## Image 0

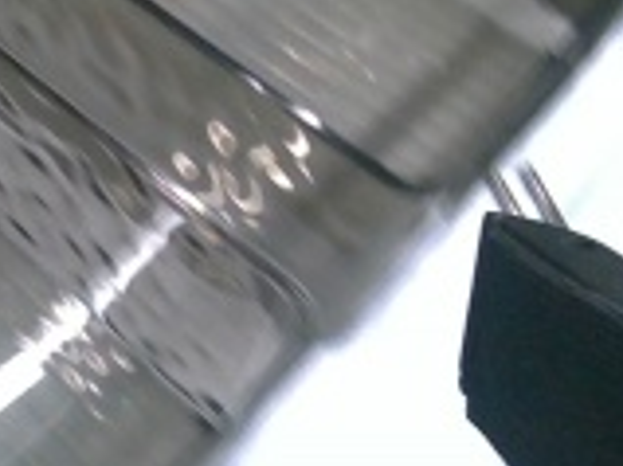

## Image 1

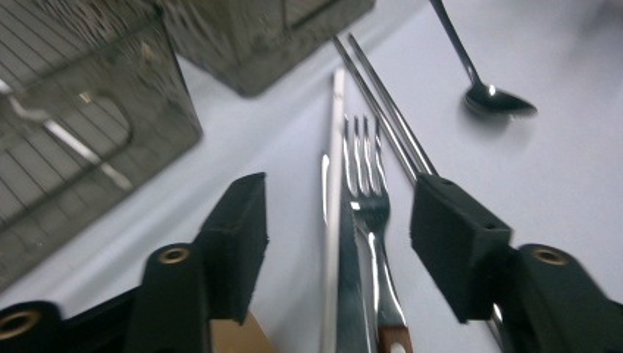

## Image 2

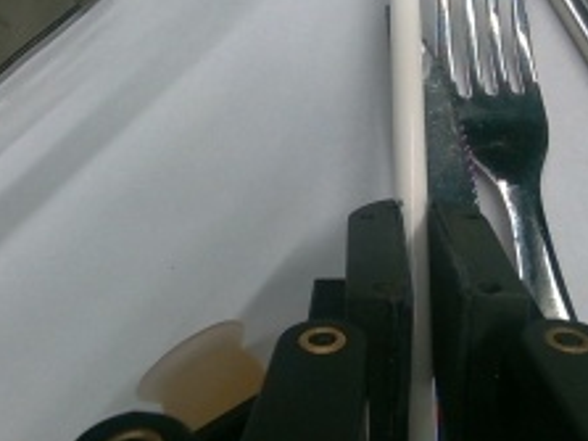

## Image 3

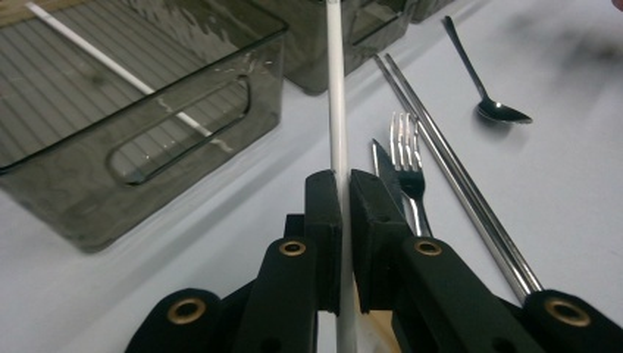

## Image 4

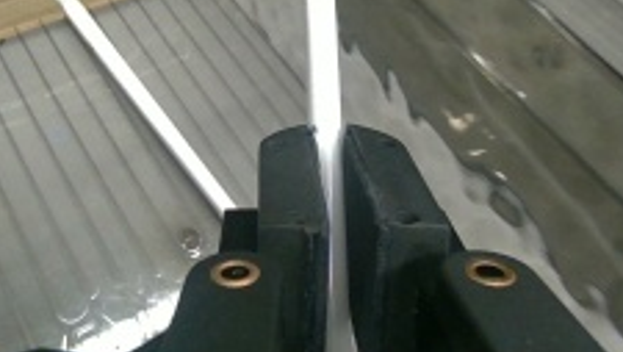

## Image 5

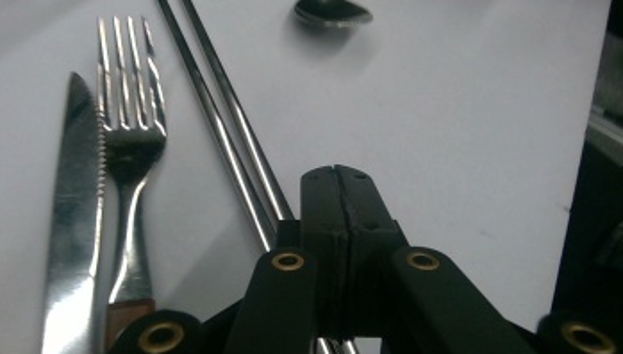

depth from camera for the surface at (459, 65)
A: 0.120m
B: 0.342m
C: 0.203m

C

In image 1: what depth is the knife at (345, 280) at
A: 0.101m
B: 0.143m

B

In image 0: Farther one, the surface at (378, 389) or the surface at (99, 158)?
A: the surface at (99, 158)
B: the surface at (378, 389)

B

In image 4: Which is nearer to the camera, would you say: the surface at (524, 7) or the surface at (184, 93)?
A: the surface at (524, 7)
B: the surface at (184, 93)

A

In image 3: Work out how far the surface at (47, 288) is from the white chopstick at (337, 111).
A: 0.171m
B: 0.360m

A

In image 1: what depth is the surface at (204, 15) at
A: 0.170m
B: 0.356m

A

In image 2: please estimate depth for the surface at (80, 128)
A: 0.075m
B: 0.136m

B

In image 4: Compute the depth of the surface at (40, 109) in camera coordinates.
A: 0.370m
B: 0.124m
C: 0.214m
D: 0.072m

C

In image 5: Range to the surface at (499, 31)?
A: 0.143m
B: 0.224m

B

